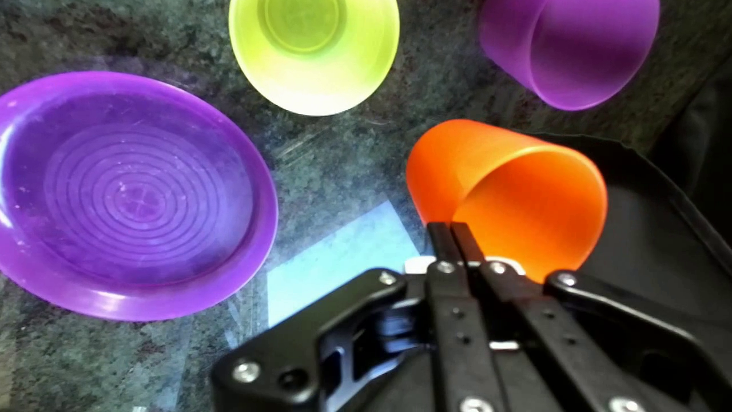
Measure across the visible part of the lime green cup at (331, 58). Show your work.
Actual size ≈ 7.3 cm
Endpoints: (235, 58), (394, 58)
Size in the image = 394 − 235 = 159 px
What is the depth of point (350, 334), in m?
0.103
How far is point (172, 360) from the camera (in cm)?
37.4
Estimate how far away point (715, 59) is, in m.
0.346
